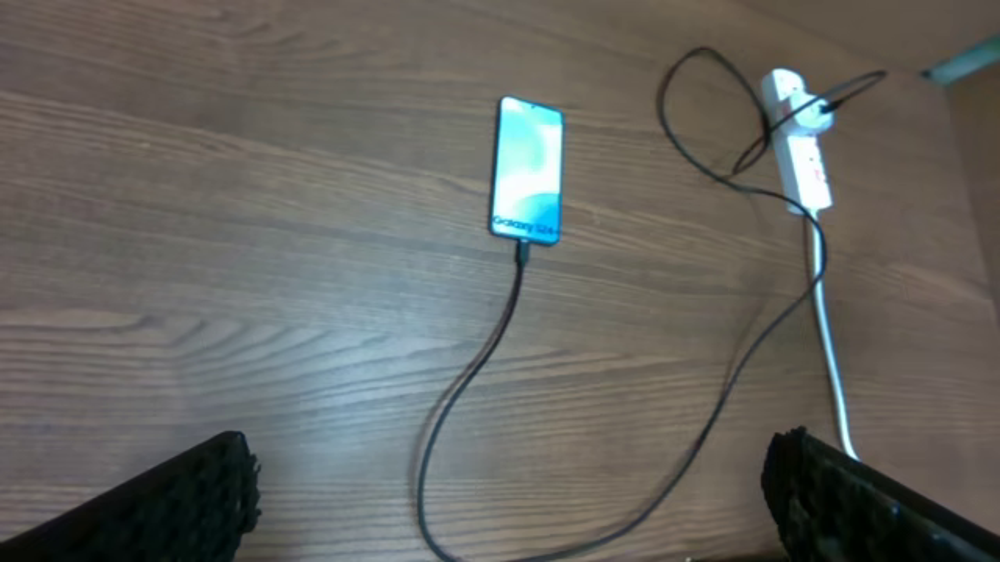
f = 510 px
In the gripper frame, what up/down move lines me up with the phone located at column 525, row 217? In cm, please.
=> 9.6 down
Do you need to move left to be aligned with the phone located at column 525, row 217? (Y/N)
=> N
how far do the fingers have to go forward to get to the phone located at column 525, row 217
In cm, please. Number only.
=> 42.0
